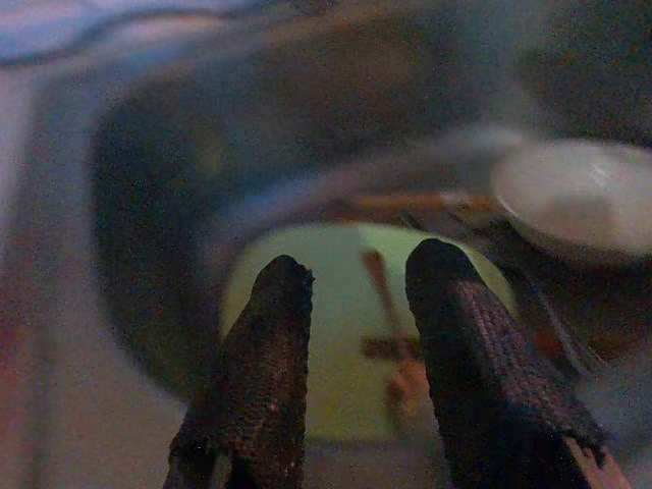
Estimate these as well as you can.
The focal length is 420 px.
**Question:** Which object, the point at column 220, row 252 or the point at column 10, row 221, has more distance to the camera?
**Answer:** The point at column 220, row 252.

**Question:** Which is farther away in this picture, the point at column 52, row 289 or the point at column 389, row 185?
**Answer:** The point at column 389, row 185.

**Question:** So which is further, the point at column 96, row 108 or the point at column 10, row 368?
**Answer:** The point at column 96, row 108.

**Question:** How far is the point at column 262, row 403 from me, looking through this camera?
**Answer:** 6.1 centimeters.

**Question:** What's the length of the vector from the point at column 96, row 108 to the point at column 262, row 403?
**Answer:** 32.5 centimeters.

